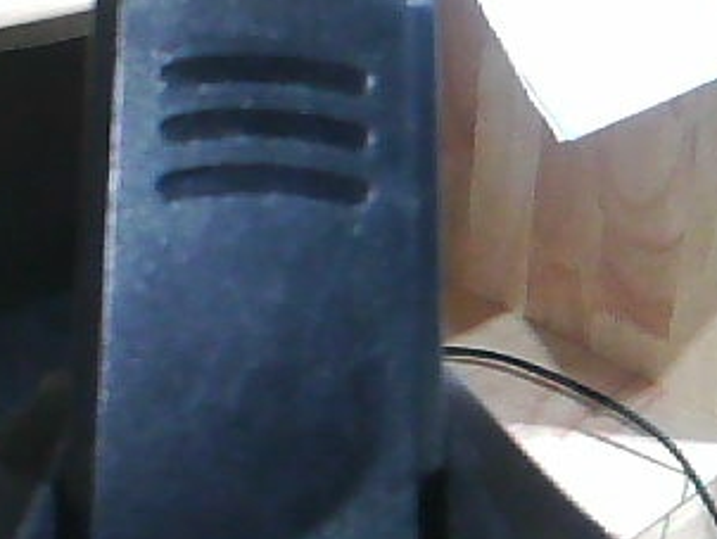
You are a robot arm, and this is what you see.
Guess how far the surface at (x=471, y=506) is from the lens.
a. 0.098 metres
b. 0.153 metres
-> a
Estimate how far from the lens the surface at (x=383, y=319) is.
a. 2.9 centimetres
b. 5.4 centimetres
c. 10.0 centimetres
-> c
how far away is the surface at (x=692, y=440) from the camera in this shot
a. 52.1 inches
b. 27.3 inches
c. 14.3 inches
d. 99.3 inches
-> b
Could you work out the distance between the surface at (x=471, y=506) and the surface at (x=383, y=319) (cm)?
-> 1.6 centimetres.
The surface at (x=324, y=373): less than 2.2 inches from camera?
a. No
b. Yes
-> a
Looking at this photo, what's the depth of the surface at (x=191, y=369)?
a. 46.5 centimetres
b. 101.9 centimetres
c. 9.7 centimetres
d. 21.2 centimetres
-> c
